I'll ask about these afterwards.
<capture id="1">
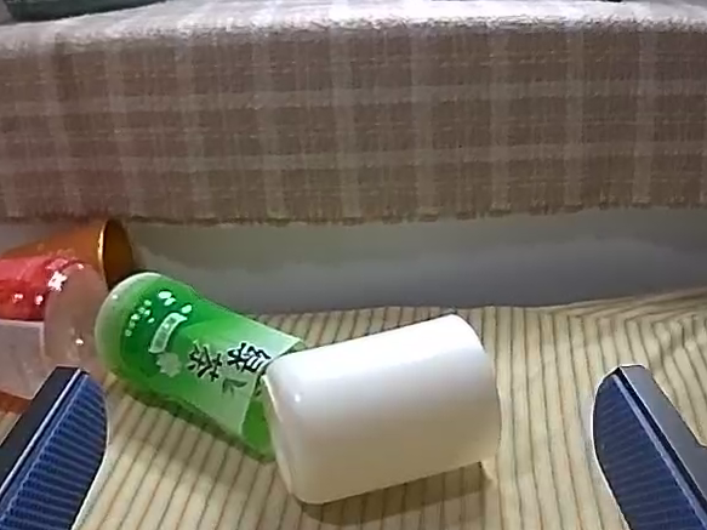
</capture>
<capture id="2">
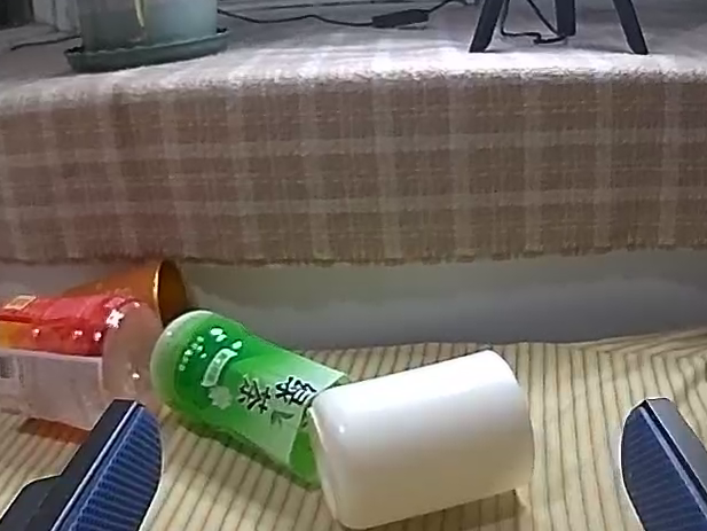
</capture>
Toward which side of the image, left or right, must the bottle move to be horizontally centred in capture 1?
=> right
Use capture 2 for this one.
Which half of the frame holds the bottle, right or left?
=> left
